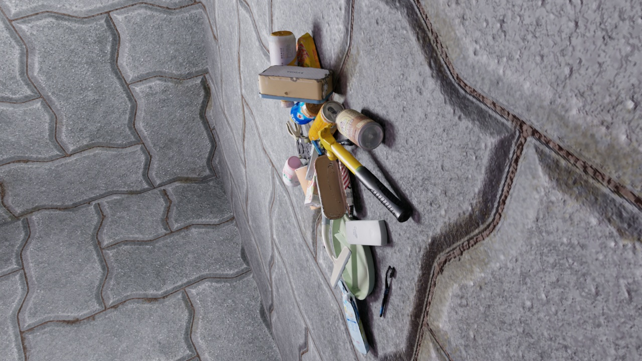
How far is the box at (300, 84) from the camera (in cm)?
109.2
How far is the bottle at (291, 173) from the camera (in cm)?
141.2
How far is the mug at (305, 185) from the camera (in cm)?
129.6
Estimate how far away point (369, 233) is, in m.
1.030
